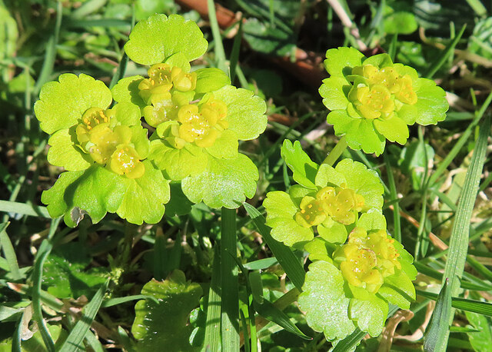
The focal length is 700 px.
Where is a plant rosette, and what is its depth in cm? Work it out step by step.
Pixel: (193, 113)
Edges: (145, 21), (237, 205)
Apparent size = √((237 - 145)² + (205 - 21)²) = 206 px
True size ≈ 3.4 cm
Depth = focal length · true size / apparent size = 700 · 3.4 / 206 = 11.6 cm
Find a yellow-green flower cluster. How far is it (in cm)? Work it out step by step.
Pixel: (377, 98)
Edges: (322, 84), (445, 117)
Apparent size = √((445 - 322)² + (117 - 84)²) = 127 px
True size ≈ 2.2 cm
Depth = focal length · true size / apparent size = 700 · 2.2 / 127 = 12.1 cm
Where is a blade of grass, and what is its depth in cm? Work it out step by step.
Pixel: (465, 218)
Edges: (437, 347), (488, 117)
Apparent size = √((488 - 437)² + (347 - 117)²) = 236 px
True size ≈ 4.5 cm
Depth = focal length · true size / apparent size = 700 · 4.5 / 236 = 13.3 cm
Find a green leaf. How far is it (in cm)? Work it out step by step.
Pixel: (85, 194)
Edges: (43, 202), (127, 184)
Apparent size = √((127 - 43)² + (202 - 184)²) = 86 px
True size ≈ 1.4 cm
Depth = focal length · true size / apparent size = 700 · 1.4 / 86 = 11.4 cm
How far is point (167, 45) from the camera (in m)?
0.120
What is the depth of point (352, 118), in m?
0.118
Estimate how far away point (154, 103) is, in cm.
11.3
